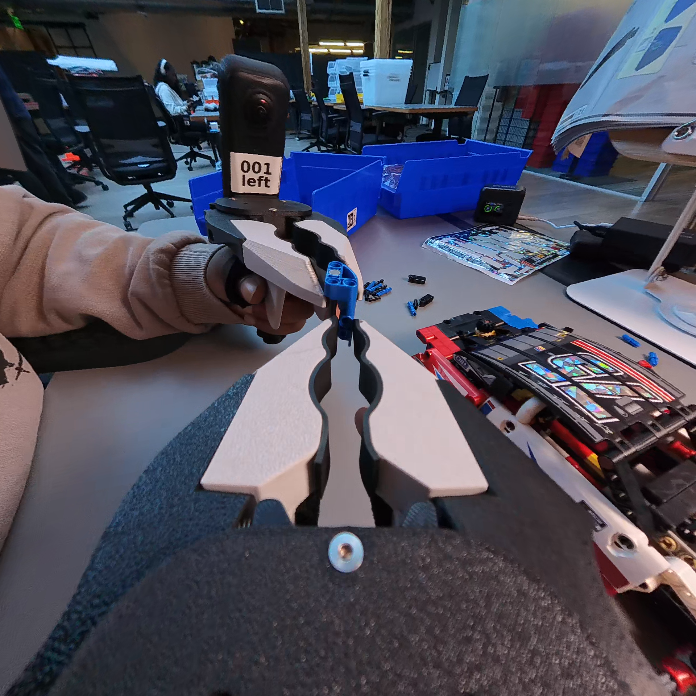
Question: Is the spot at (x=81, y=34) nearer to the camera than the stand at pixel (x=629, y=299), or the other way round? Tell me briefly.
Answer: The stand at pixel (x=629, y=299), by the look of it.

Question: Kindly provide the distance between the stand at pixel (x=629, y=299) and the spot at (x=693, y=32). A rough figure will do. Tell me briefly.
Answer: Roughly 232 mm.

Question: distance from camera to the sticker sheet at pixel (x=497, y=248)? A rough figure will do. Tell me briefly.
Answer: Depth: 456 mm.

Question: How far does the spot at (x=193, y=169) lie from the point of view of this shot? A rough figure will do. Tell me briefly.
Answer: Its depth is about 3990 mm.

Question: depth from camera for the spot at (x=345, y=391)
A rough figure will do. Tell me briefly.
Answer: Estimated at 253 mm.

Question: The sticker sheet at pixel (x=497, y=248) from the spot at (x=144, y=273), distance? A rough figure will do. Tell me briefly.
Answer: Just about 467 mm.

